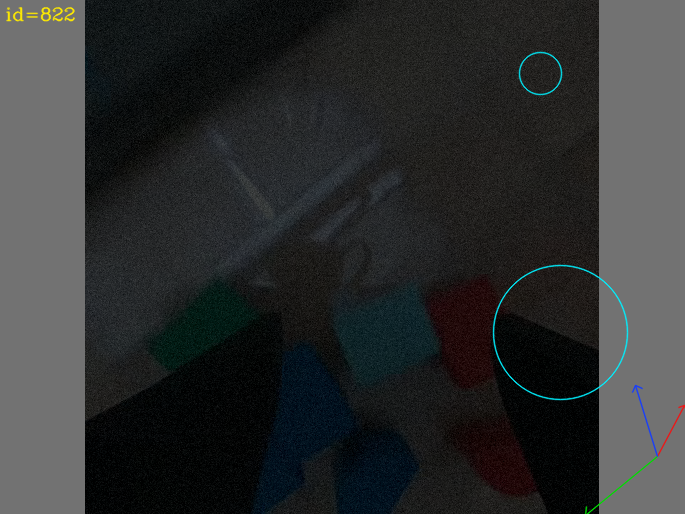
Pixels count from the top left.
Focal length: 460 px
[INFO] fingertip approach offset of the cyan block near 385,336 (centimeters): 6.7
